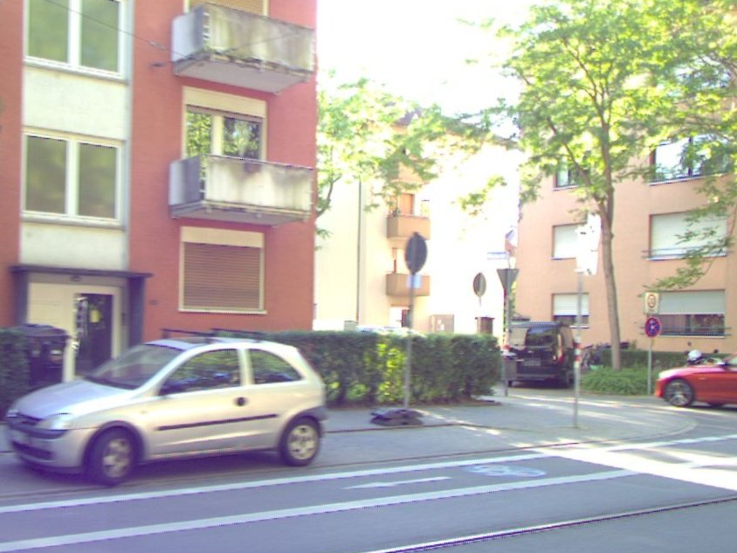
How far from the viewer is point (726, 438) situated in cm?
1360

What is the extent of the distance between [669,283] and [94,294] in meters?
25.7

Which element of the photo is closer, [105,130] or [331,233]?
[105,130]

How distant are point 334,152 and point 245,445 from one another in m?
29.8

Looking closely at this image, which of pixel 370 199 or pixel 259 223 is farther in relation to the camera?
pixel 370 199

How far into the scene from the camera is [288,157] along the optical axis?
62.2ft

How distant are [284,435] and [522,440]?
158 inches

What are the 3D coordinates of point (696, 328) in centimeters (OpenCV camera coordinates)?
(1189, 192, 3528)

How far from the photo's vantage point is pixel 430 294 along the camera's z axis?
47697mm

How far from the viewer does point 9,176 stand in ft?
47.7

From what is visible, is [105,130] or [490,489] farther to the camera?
[105,130]

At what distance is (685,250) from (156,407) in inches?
1031

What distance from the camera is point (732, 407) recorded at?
1914 centimetres

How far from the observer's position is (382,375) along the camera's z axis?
1677 centimetres

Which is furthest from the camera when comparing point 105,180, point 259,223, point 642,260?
point 642,260

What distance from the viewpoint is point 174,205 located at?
16.6m

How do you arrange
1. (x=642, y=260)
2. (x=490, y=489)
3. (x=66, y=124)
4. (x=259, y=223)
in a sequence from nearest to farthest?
1. (x=490, y=489)
2. (x=66, y=124)
3. (x=259, y=223)
4. (x=642, y=260)

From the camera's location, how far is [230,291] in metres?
17.9

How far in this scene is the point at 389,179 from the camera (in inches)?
1553

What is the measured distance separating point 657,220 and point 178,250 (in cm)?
2478

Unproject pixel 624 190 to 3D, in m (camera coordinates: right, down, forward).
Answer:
(9.98, -3.25, 37.72)

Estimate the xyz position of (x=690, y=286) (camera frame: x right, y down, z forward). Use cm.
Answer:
(1180, 44, 3572)

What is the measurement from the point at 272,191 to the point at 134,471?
29.9ft
